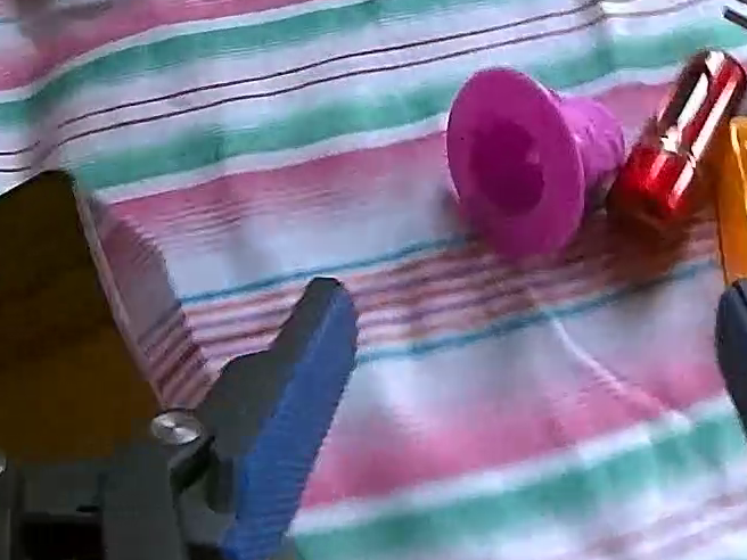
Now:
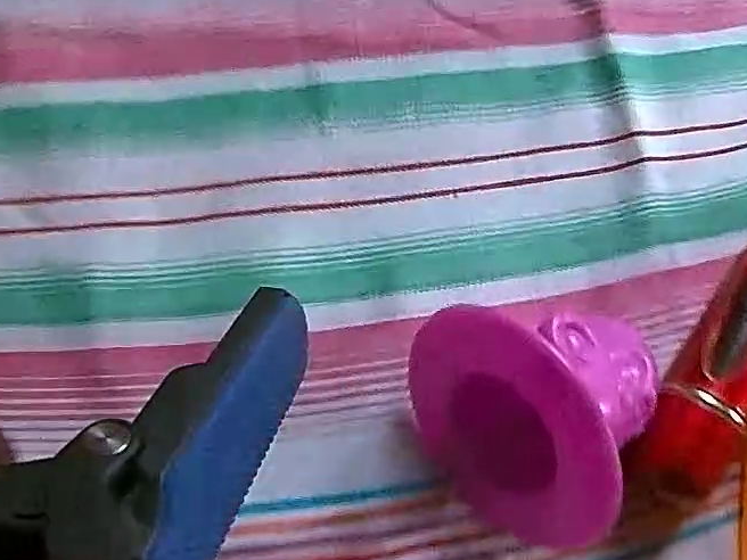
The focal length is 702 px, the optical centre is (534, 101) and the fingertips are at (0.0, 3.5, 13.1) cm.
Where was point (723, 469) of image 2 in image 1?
[697, 219]
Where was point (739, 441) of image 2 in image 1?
[695, 179]
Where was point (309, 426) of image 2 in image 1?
[376, 210]
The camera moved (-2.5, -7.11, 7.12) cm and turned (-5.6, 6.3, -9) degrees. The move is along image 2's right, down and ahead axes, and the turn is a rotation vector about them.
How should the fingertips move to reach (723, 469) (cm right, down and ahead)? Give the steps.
Same point in image 1: (697, 219)
Lens distortion: too large to triangulate
Depth by eye ≈ 14.5 cm
Right of the camera ≈ 4.5 cm
Down from the camera ≈ 8.7 cm
From the fingertips = (right, down, depth) - fingertips = (4.5, 8.7, 14.5) - (0.0, 3.5, 13.1) = (4.5, 5.2, 1.4) cm
Between the fingers? no
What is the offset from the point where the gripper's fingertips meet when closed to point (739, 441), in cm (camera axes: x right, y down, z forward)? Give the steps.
Same point in image 1: (695, 179)
Lens distortion: too large to triangulate
Depth by eye ≈ 14.6 cm
Right of the camera ≈ 4.8 cm
Down from the camera ≈ 8.0 cm
From the fingertips = (right, down, depth) - fingertips = (4.8, 8.0, 14.6) - (0.0, 3.5, 13.1) = (4.8, 4.5, 1.5) cm
Between the fingers? no
